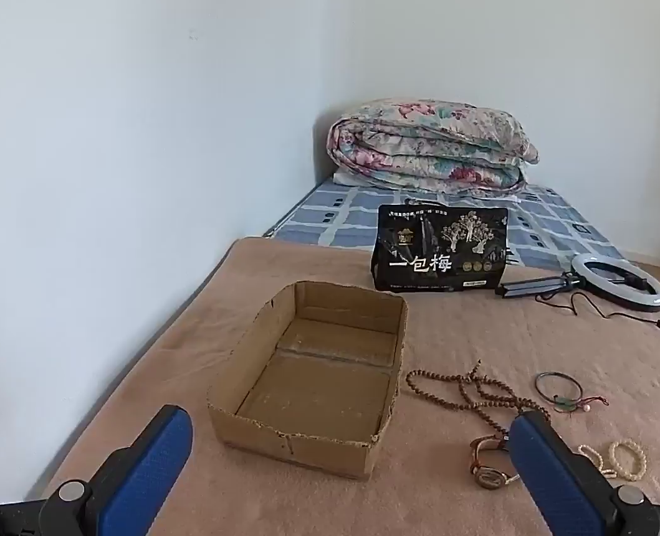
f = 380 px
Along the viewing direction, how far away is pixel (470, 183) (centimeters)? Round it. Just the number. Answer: 128
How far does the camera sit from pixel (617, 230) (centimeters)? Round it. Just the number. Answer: 160
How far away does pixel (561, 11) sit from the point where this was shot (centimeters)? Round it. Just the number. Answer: 124
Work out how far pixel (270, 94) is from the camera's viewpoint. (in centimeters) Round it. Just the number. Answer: 87
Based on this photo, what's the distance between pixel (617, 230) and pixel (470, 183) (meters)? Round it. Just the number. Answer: 1.07
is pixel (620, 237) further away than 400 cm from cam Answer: no
